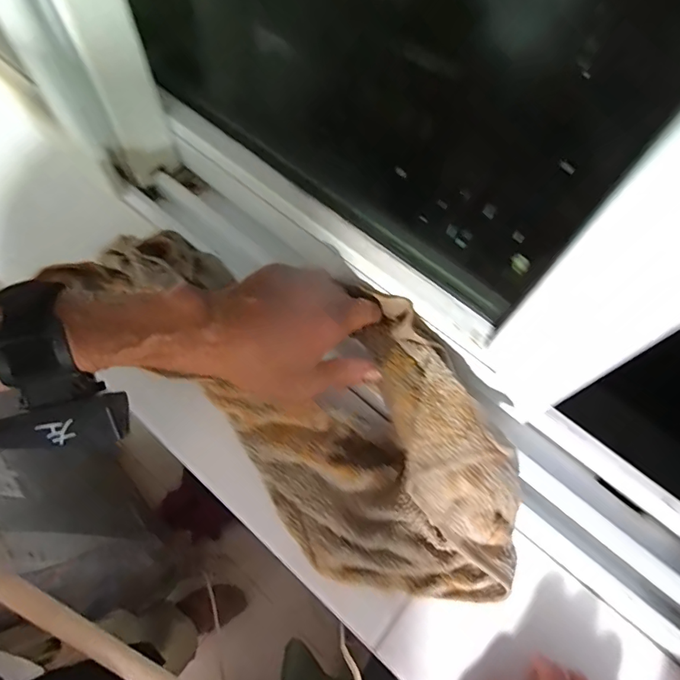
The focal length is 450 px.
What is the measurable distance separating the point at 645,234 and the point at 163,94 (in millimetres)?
359

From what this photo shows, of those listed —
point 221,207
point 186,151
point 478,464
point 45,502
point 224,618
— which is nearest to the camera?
point 478,464

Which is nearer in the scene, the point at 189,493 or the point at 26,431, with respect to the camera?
the point at 26,431

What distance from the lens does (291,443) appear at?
31.1cm

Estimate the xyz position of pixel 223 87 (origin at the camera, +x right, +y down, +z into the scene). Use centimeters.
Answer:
(-10.1, -22.0, 39.6)

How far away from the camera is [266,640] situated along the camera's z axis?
3.587 ft

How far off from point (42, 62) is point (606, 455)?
47.4cm

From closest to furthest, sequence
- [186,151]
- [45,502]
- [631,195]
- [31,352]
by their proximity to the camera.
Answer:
1. [631,195]
2. [31,352]
3. [186,151]
4. [45,502]

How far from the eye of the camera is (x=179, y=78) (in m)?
0.365

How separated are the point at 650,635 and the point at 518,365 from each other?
197 millimetres

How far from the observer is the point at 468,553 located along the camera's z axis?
0.922 feet

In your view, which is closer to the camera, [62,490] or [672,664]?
[672,664]

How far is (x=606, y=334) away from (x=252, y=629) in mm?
1165

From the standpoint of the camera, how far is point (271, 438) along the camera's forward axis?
1.038ft

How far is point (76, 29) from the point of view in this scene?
287 mm

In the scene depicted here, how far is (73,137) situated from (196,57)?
119 millimetres

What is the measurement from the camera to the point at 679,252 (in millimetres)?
172

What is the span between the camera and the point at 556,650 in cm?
29.5

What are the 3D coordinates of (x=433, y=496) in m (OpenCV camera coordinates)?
(0.059, 0.099, 0.287)

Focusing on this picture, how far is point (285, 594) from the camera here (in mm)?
1131

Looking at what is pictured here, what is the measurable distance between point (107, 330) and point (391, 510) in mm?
206

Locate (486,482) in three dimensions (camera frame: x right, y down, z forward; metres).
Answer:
(0.090, 0.088, 0.281)

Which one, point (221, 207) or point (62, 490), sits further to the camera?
point (62, 490)
